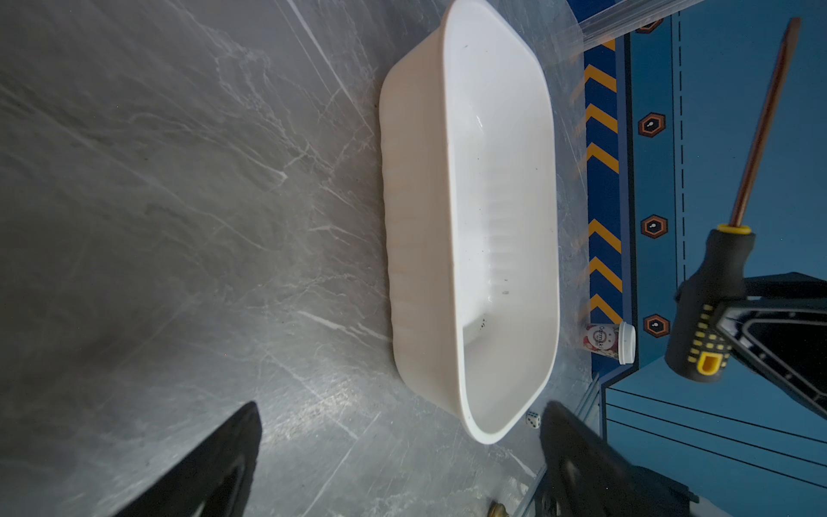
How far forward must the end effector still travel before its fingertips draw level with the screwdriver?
7.6 centimeters in the pointing direction.

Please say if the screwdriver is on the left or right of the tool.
Right, judging by the image.

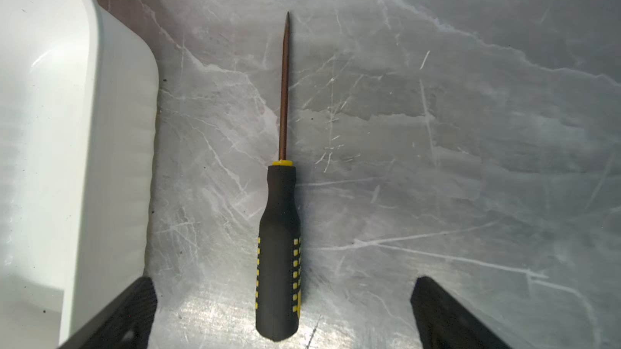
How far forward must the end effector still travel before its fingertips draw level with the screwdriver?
5.1 centimeters in the pointing direction.

